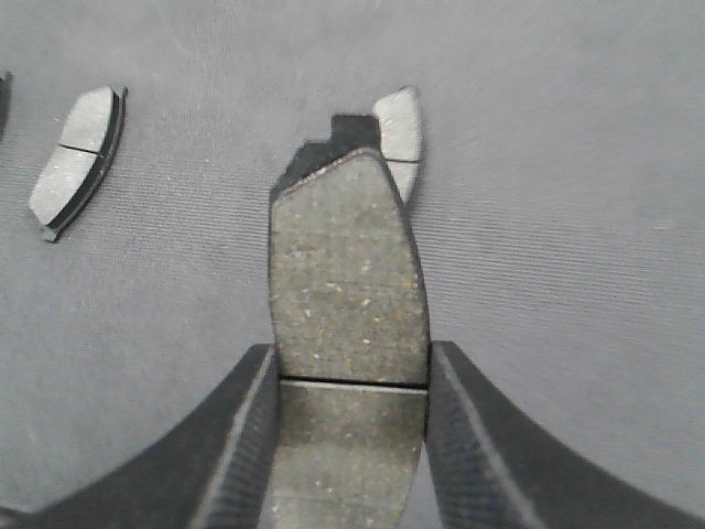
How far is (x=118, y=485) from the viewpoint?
0.069m

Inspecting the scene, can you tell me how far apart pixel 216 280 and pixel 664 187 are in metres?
0.259

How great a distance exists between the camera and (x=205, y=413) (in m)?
0.089

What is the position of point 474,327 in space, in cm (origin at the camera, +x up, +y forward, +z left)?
(-4.4, 29.6, -6.5)

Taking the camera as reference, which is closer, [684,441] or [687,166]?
[684,441]

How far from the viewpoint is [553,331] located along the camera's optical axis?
29.0 centimetres

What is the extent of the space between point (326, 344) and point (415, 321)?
0.019 meters

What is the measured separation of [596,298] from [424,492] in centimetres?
13.4

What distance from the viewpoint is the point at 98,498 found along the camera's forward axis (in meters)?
0.066

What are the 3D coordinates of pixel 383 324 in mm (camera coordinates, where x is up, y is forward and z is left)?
(-16, 115, -6)

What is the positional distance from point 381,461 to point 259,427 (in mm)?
35

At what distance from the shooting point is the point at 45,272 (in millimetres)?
349

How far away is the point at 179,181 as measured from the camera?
0.353 m

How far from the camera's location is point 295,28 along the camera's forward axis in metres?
0.379

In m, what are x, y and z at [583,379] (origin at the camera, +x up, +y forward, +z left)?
(-0.067, 0.280, -0.117)

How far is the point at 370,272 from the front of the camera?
0.113 meters

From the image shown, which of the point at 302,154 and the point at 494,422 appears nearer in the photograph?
the point at 494,422

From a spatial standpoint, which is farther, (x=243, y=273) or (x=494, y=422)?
(x=243, y=273)

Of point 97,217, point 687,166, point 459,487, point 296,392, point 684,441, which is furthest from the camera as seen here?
point 97,217

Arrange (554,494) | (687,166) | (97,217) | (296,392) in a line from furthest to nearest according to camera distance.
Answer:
(97,217)
(687,166)
(296,392)
(554,494)

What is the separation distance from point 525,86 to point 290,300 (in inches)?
10.86

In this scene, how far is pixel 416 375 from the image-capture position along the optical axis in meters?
0.116

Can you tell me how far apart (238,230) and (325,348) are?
0.757 ft
